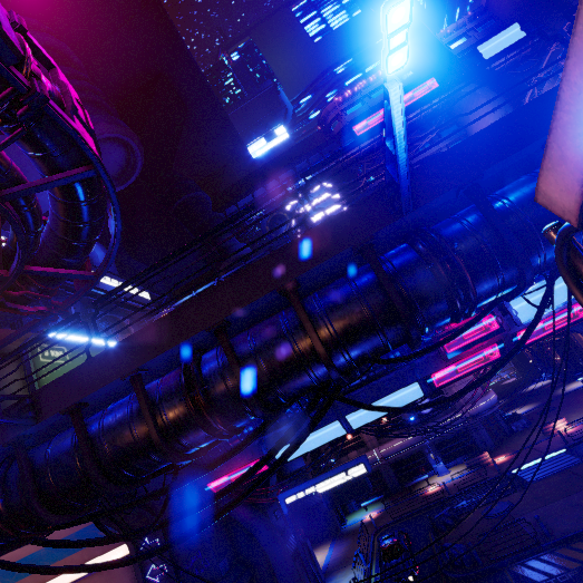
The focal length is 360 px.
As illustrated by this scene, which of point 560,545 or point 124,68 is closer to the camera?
point 560,545

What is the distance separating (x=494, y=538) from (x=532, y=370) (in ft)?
181

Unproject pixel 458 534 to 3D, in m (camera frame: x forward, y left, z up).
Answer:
(22.12, -10.46, -15.30)

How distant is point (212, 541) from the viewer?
66.0 feet

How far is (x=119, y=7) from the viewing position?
48595 millimetres

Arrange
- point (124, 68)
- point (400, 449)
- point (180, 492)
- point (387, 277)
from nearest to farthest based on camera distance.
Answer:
point (387, 277) < point (180, 492) < point (400, 449) < point (124, 68)

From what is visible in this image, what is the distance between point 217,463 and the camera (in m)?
7.67

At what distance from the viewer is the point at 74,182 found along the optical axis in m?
8.30

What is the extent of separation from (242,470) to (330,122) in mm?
63142

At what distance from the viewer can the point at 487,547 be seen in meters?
19.3

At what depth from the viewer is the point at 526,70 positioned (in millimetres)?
59092

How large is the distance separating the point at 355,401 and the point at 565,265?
6.42 meters

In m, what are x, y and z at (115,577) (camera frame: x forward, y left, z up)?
(21.07, 10.95, -17.80)

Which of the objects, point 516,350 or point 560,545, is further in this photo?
point 560,545

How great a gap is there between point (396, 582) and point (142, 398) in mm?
20443

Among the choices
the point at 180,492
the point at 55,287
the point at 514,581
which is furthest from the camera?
the point at 180,492

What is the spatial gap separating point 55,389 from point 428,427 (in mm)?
19148

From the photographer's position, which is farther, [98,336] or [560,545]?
[560,545]

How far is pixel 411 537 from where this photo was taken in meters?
25.2

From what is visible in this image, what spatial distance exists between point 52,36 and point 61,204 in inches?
1257

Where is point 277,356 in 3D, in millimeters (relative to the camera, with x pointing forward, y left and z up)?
(6365, 272, -1177)

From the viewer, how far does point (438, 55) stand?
56.6m

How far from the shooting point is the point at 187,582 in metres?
19.6
